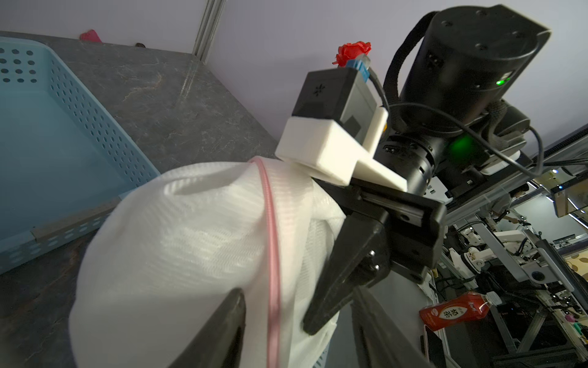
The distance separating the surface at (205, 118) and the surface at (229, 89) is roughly 10 in.
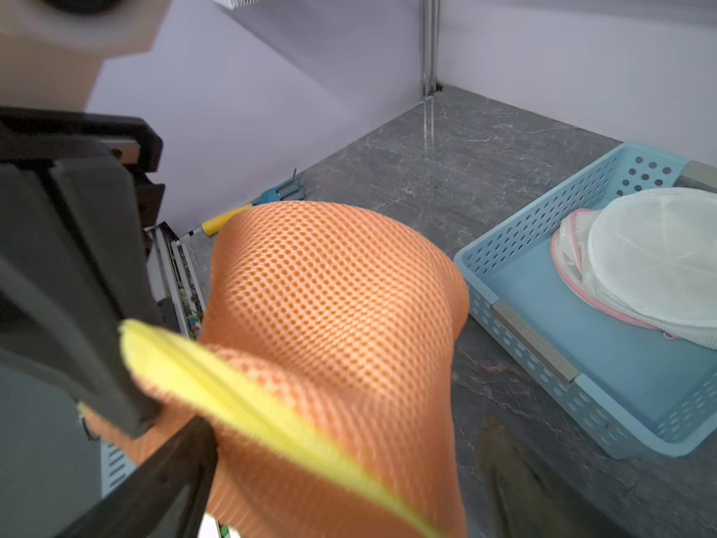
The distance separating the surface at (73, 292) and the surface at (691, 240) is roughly 20 in.
